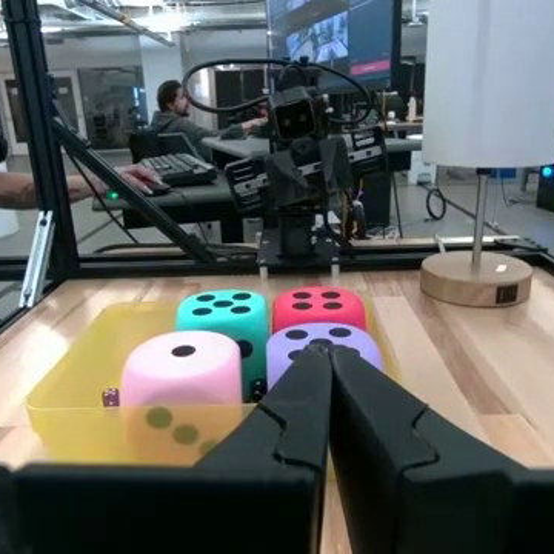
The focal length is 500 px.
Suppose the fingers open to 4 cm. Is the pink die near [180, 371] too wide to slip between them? Yes.
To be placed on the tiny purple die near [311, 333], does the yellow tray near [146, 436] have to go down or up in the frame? up
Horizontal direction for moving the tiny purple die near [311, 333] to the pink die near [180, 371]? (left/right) left
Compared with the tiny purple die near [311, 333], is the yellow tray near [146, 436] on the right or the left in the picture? left
